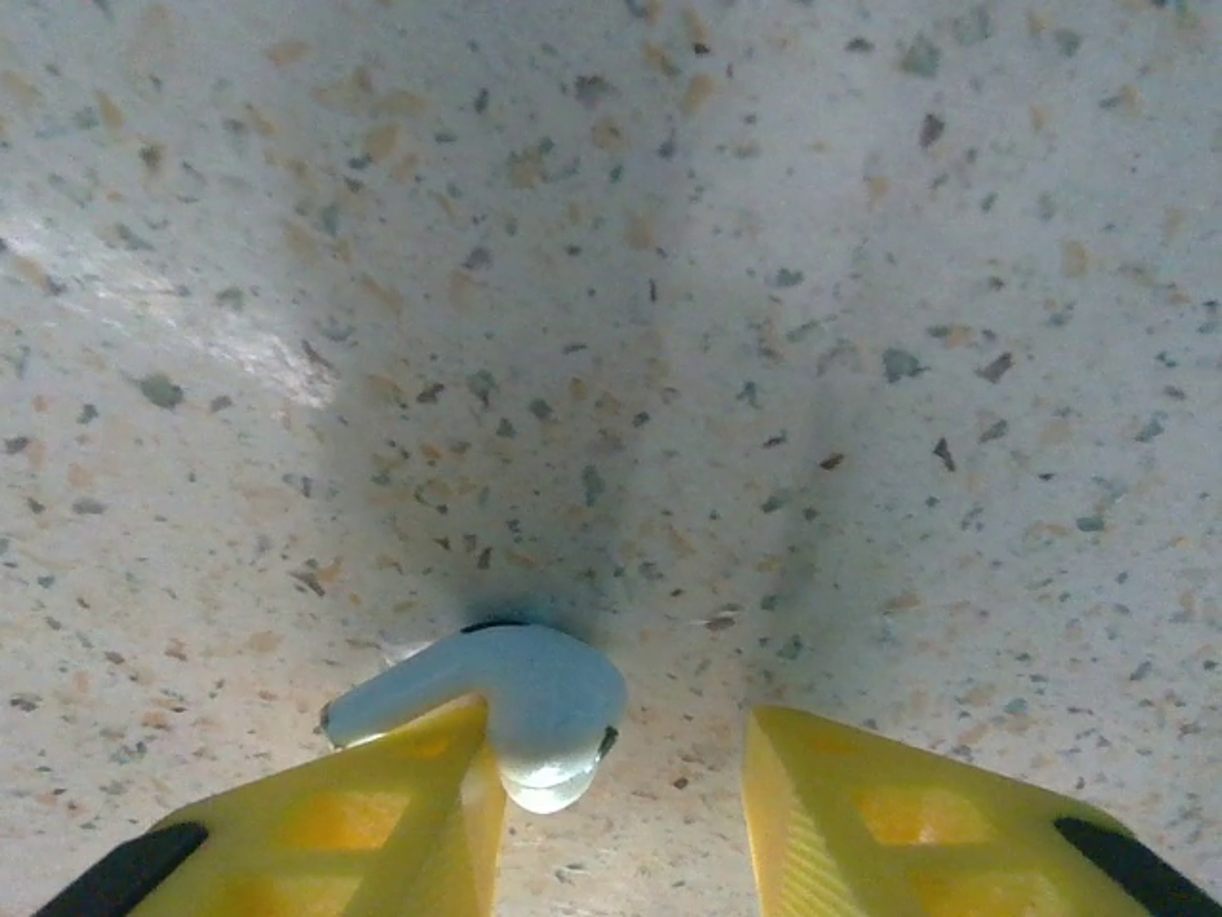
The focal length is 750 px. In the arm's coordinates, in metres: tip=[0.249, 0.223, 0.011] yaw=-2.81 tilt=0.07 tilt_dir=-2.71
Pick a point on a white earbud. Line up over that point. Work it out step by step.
White earbud: at (554, 692)
Going straight down, the gripper lands at: (624, 735)
Gap right in the image ≈ -0.008 m
Gap up in the image ≈ 0.014 m
Image right, in the arm's axes = (cos(yaw), sin(yaw)) = (cos(-2.81), sin(-2.81)) = (-0.946, -0.326)
Image up, in the arm's axes = (-sin(yaw), cos(yaw)) = (0.326, -0.946)
Move = gap right * image right + gap up * image up = -0.008 * (-0.946, -0.326) + 0.014 * (0.326, -0.946) = (0.012, -0.011) m
Goal = tip + move = (0.249, 0.223) + (0.012, -0.011) = (0.261, 0.212) m
Length of the move = sqrt(0.012^2 + (-0.011)^2) = 0.016 m
Lined up before the move (within 0.02 m)? 0.016 < 0.02, so yes
